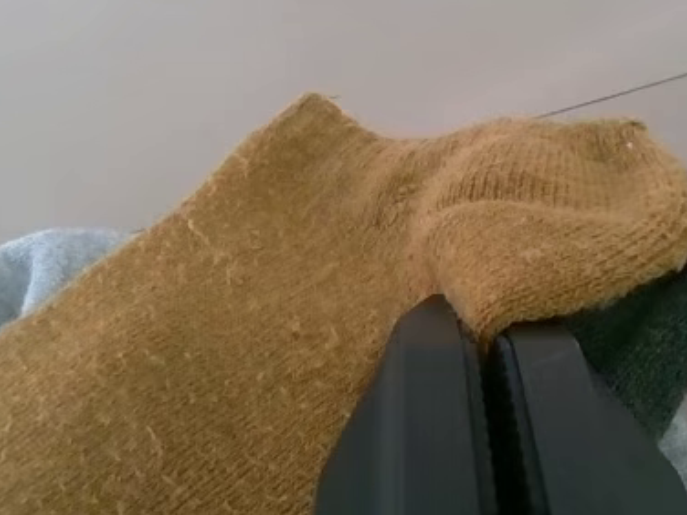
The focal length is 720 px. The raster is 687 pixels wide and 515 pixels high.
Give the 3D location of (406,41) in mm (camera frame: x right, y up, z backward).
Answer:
(23, 78, -258)

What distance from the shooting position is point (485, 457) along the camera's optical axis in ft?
0.21

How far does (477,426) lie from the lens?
0.219ft

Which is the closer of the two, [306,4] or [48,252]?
[48,252]

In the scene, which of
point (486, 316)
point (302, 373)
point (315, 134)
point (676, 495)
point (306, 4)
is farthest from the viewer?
point (306, 4)

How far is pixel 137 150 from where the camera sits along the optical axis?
25.4 cm

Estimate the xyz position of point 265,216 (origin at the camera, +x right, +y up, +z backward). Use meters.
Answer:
(-0.013, 0.007, -0.125)

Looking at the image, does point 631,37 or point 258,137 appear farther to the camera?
point 631,37

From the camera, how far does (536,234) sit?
0.09 metres

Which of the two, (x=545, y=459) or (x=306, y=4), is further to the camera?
(x=306, y=4)

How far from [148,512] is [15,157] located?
8.61 inches

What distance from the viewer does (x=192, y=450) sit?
9.6 centimetres

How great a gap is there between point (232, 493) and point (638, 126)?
83 mm

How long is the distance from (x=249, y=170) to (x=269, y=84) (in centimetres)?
13.9

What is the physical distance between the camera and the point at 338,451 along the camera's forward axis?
68mm

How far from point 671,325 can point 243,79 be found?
0.21 meters

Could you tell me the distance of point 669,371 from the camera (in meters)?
0.09

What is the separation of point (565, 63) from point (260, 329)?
0.516 feet

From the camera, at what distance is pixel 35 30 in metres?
0.36

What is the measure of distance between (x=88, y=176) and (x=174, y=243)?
0.14 metres

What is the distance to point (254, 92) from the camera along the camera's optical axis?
0.26 meters

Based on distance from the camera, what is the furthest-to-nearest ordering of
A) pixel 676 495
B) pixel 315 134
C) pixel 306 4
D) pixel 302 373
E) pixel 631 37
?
pixel 306 4 > pixel 631 37 > pixel 315 134 > pixel 302 373 > pixel 676 495

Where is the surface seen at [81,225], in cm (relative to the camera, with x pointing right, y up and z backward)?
(-8.1, 1.0, -23.1)
